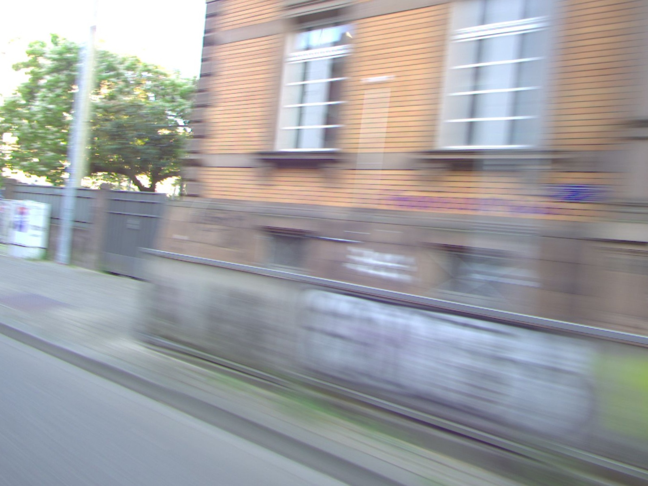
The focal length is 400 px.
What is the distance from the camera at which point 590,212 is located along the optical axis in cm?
483

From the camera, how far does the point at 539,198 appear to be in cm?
510

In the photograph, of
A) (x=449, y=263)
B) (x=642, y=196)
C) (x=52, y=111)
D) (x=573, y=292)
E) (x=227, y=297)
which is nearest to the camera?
(x=227, y=297)

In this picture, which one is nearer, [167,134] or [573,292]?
[573,292]

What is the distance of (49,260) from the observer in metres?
10.3

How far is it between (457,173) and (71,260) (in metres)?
9.15

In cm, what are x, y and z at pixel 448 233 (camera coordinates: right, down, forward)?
(167, -12, 535)

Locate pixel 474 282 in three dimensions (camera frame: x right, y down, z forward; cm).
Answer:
(203, 52, 535)

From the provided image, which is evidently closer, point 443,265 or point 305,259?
point 443,265

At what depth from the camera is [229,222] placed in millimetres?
7350

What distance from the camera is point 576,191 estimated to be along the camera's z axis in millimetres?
4883

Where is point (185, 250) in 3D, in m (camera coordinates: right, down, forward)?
(-2.71, 0.14, 7.88)

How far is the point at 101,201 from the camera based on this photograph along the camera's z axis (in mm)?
9251

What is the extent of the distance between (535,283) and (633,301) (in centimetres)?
98

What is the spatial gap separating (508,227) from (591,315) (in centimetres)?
271

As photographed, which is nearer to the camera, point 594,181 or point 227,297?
point 227,297

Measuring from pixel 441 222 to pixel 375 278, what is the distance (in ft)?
3.97

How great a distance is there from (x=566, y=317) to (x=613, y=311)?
505mm

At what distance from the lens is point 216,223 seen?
7.56 meters

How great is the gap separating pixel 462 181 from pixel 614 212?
6.00 ft

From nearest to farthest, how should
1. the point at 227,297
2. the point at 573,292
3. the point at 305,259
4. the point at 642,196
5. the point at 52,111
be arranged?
the point at 227,297 < the point at 642,196 < the point at 573,292 < the point at 305,259 < the point at 52,111

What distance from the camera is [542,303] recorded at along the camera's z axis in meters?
4.80

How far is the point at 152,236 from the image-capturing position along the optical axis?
8552 mm
